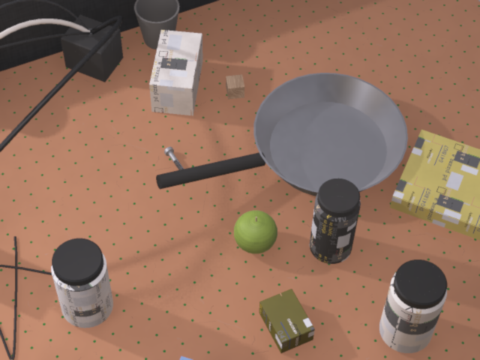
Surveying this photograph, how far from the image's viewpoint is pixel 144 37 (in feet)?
5.694

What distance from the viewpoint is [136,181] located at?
5.209ft

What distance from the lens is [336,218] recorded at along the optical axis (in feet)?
4.616

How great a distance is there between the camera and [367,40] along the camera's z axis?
5.800 ft

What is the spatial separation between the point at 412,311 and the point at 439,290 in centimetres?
4.4

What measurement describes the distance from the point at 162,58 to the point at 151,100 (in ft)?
0.228

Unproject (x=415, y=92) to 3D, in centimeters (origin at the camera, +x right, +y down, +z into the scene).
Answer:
(29.1, -14.5, 170.1)

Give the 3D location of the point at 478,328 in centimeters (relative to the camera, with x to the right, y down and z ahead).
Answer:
(33.8, 21.0, 145.0)

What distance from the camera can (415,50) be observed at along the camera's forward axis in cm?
175.5

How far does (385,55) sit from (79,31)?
51.7 centimetres

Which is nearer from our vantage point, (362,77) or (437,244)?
(437,244)

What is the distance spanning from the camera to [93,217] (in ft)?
5.076

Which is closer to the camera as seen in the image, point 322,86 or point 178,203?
point 178,203

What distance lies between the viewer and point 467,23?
5.887 ft

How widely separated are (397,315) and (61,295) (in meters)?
0.451

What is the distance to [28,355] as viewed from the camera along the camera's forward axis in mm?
1415

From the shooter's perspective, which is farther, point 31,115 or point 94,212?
point 94,212
